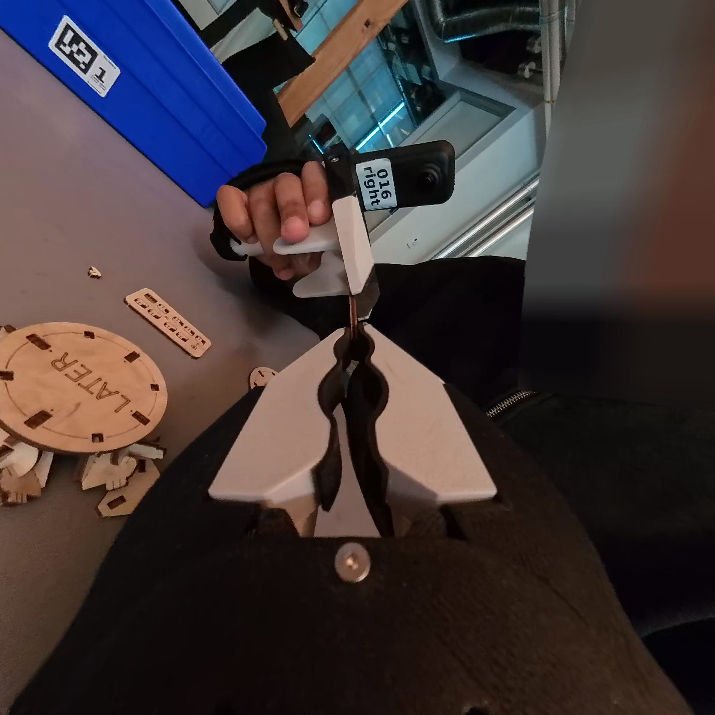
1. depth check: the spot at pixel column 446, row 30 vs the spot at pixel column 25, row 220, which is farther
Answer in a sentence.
When the spot at pixel column 446, row 30 and the spot at pixel column 25, row 220 are compared by camera distance, the farther is the spot at pixel column 446, row 30.
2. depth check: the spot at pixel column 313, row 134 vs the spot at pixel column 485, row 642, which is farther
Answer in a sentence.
When the spot at pixel column 313, row 134 and the spot at pixel column 485, row 642 are compared by camera distance, the farther is the spot at pixel column 313, row 134.
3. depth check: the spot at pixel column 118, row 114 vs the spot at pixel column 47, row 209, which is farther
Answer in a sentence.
When the spot at pixel column 118, row 114 and the spot at pixel column 47, row 209 are compared by camera distance, the farther is the spot at pixel column 118, row 114.
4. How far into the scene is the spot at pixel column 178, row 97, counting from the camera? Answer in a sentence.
The spot at pixel column 178, row 97 lies at roughly 27.6 centimeters from the camera.
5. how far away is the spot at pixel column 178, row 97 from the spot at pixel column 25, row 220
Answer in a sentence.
The distance of the spot at pixel column 25, row 220 from the spot at pixel column 178, row 97 is about 20.4 centimeters.
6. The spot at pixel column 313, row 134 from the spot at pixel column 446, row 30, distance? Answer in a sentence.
distance from the spot at pixel column 313, row 134 to the spot at pixel column 446, row 30 is roughly 214.8 centimeters
